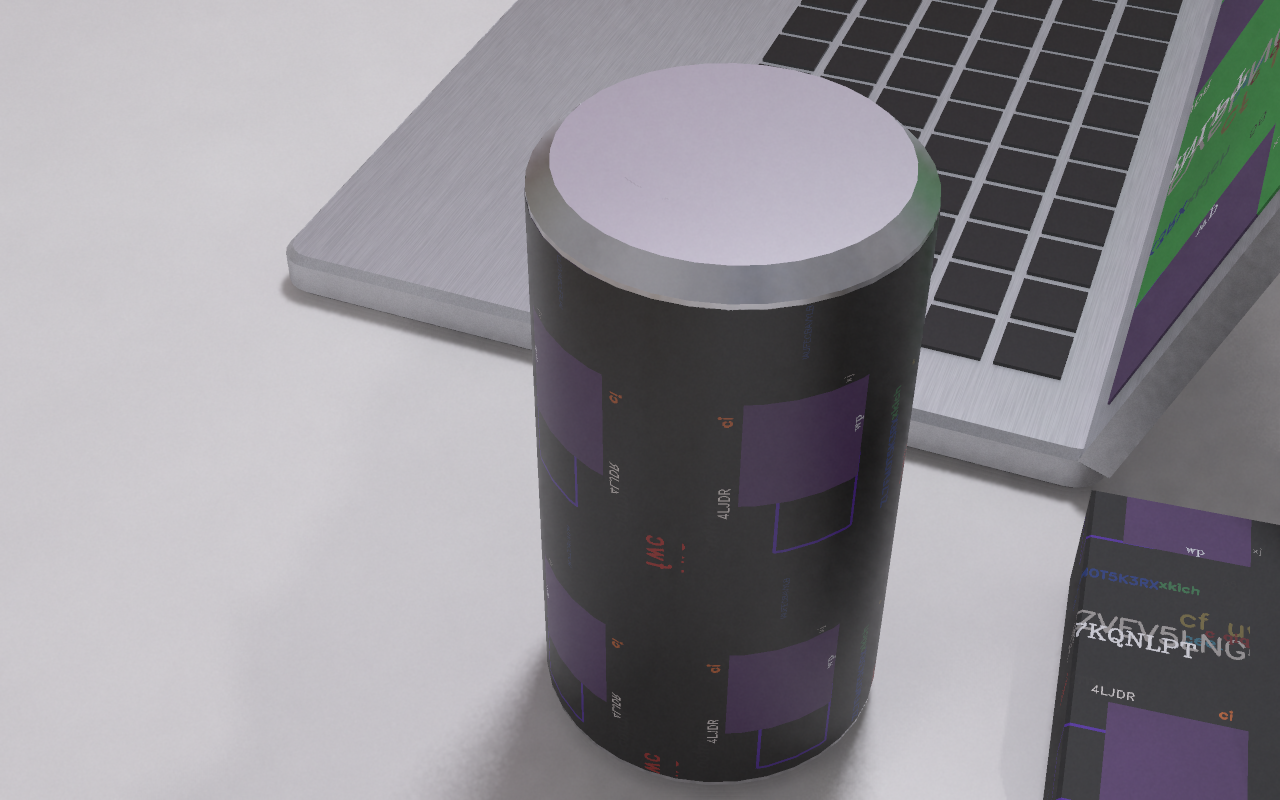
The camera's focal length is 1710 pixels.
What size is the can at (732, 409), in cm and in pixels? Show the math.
Actual size ≈ 13.2 cm
Edges: (732, 63), (732, 783)
Apparent size = 783 − 63 = 720 px
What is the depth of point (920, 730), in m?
0.337
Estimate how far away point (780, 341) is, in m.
0.252
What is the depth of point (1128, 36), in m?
0.520
